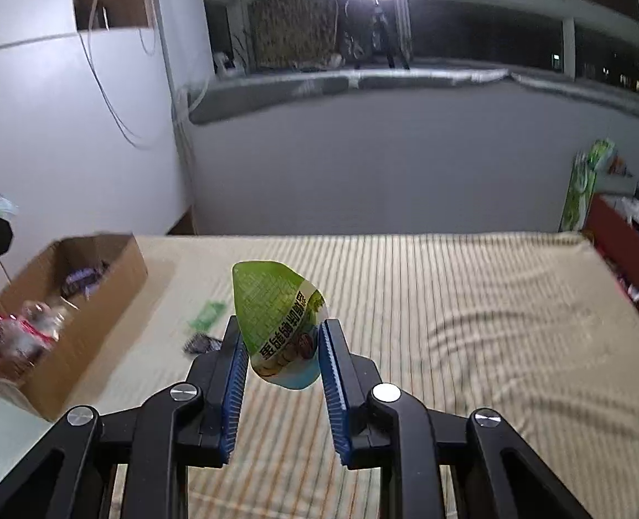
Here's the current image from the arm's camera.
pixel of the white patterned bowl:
not in frame
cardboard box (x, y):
(68, 334)
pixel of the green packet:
(207, 315)
